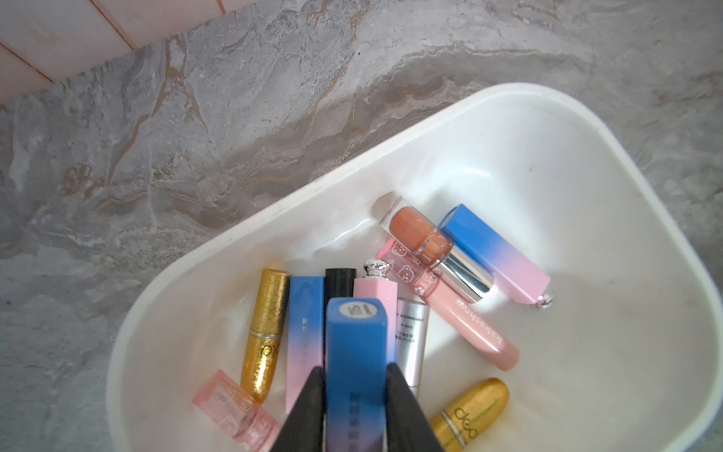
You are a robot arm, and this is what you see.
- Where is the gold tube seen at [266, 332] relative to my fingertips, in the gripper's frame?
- left: 5.2 cm, then down: 2.9 cm, then forward: 4.5 cm
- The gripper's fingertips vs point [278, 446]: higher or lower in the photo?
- higher
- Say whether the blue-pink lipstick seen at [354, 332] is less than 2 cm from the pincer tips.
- nope
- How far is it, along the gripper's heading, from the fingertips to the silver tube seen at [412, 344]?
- 4.3 cm
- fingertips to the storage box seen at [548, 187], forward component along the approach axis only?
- 8.4 cm
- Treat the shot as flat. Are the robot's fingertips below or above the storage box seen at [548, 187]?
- below
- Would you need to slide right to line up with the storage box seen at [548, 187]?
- yep
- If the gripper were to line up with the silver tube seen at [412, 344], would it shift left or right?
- right
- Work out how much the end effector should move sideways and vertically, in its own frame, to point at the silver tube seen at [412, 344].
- right: 3.4 cm, then down: 3.5 cm
